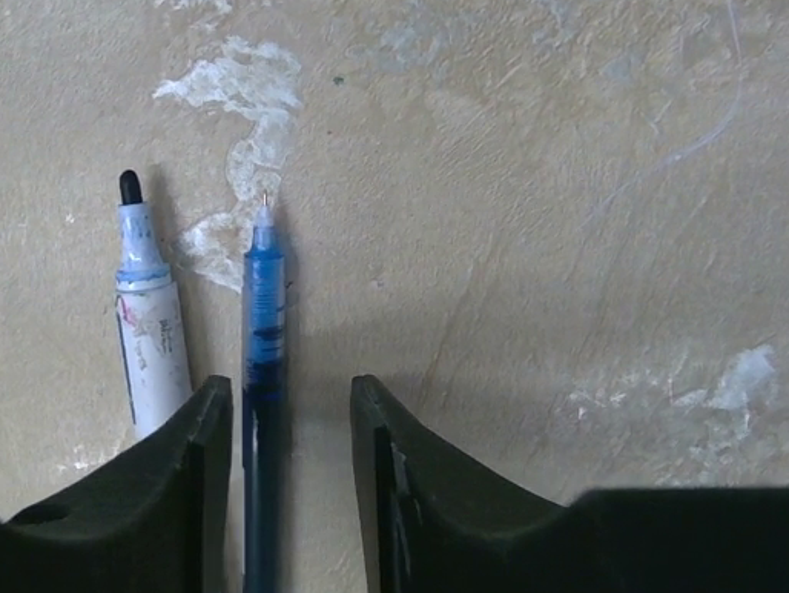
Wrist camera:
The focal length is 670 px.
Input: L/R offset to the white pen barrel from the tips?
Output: About 3 centimetres to the left.
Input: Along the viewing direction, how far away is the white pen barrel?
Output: 15 centimetres from the camera.
